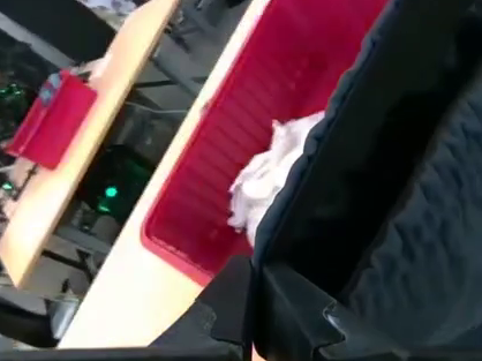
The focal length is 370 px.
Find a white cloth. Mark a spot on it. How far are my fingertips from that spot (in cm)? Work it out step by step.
Where the fingertips would meet: at (254, 273), depth: about 11.0 cm
White cloth: at (258, 182), depth: about 72.0 cm
Forward = object depth - fingertip depth = 72.0 - 11.0 = 61.0 cm
Right of the fingertips: about 6.4 cm
Down from the fingertips: about -6.8 cm
Straight-line distance = sqrt(forward^2 + right^2 + down^2) = sqrt(61.0^2 + 6.4^2 + (-6.8)^2) = 61.7 cm
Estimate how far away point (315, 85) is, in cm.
80.8
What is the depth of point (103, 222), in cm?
242.1
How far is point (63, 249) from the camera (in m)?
2.553
